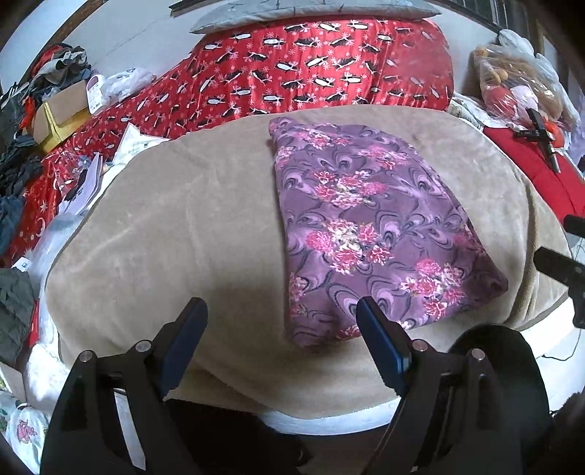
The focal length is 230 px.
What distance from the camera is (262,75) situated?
1.559 ft

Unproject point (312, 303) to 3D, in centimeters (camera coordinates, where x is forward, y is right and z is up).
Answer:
(15.3, 2.1, -4.5)

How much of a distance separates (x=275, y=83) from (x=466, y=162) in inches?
19.28

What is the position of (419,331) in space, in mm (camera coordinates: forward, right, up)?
(140, 106, -72)

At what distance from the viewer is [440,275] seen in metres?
0.151

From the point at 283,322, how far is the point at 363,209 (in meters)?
0.124

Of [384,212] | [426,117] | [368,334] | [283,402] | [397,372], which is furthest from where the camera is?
[426,117]

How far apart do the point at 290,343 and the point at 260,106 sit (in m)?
0.585

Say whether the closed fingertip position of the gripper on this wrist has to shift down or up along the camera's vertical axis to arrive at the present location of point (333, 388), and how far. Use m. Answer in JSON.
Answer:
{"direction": "down", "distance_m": 0.084}

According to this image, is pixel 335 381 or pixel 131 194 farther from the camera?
pixel 131 194

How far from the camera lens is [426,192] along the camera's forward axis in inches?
7.89

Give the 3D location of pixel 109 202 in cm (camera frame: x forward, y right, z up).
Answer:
(30.0, -30.1, 6.2)

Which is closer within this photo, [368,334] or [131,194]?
[368,334]

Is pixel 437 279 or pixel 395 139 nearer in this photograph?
pixel 437 279

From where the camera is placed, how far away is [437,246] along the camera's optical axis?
0.162 m

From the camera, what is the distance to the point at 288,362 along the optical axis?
0.154 m

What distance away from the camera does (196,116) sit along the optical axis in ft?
1.792

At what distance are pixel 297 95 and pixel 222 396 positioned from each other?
64.2cm

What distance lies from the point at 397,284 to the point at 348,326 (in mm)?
49

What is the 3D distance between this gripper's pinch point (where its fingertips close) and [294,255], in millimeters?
55

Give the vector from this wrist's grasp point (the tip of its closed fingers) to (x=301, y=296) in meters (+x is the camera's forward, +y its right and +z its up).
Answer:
(0.028, 0.013, -0.007)

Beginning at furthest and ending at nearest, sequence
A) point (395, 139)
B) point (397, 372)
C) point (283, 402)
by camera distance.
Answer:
1. point (395, 139)
2. point (283, 402)
3. point (397, 372)

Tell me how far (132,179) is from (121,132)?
405 mm

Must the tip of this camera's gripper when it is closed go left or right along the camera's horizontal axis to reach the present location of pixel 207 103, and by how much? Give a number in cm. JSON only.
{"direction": "left", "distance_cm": 21.5}

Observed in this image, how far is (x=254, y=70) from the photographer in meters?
0.465

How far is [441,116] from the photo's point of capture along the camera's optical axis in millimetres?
391

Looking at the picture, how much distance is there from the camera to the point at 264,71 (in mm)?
468
